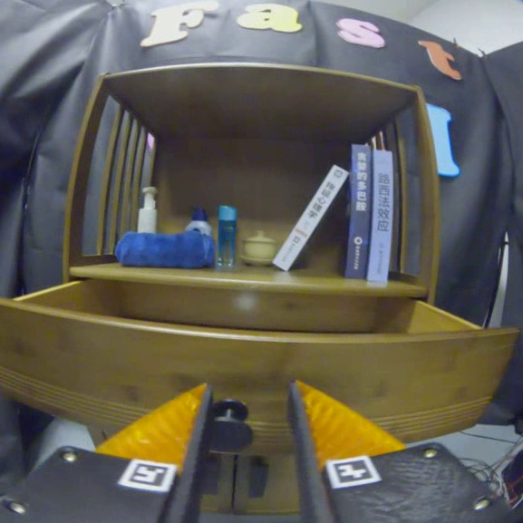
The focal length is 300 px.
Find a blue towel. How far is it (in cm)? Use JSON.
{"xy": [148, 249], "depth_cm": 48.3}
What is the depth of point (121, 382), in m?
0.183
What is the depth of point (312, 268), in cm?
67.5
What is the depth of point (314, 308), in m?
0.444
